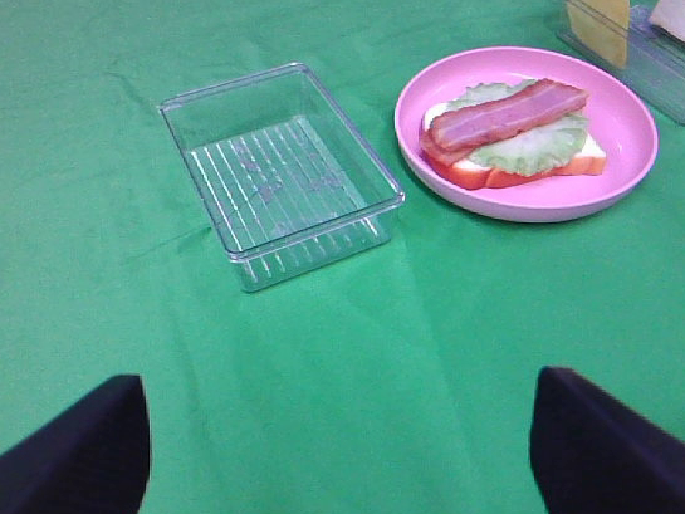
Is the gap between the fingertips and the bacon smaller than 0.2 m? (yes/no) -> No.
